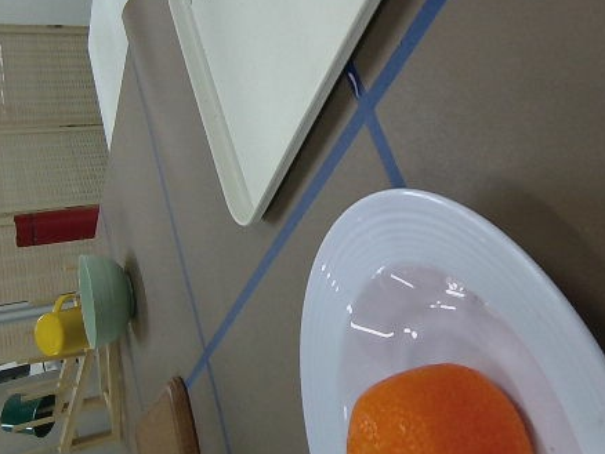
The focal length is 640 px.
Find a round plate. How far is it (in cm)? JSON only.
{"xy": [416, 283], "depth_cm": 25.5}
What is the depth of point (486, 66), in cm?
24.5
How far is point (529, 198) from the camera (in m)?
0.233
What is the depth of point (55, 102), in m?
2.194
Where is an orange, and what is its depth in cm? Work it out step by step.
Position in the image: (438, 438)
Edges: (348, 436), (529, 436)
Size in the image = 529 - 348 = 181 px
Actual size ≈ 6.5 cm
Distance from the camera = focal length * actual size / size in the image = 640 * 6.5 / 181 = 23.0 cm
